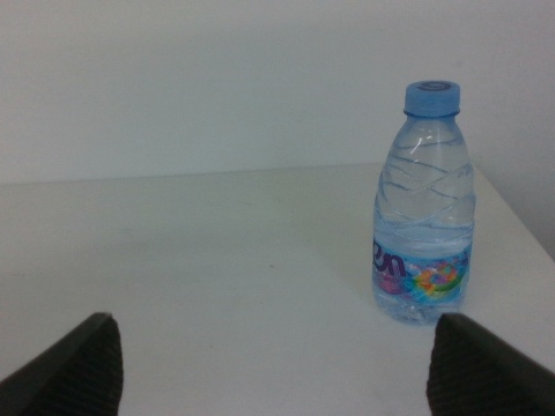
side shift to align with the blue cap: 10.2 centimetres right
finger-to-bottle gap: 24.4 centimetres
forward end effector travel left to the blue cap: 21.6 centimetres
